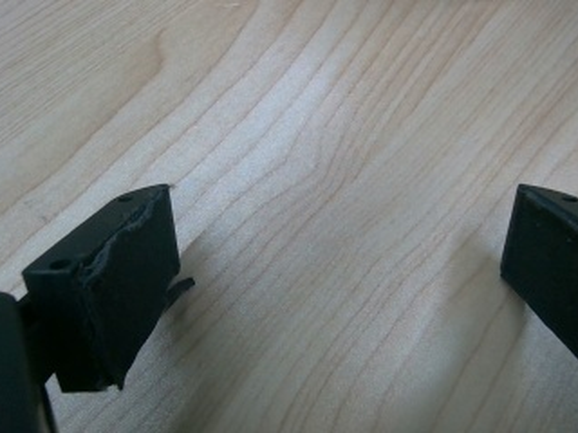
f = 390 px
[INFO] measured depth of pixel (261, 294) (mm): 97
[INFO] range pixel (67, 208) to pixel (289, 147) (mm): 63
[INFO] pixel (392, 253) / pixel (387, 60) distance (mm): 67
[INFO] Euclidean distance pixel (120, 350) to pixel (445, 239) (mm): 79
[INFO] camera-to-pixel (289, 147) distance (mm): 115
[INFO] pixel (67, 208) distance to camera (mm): 110
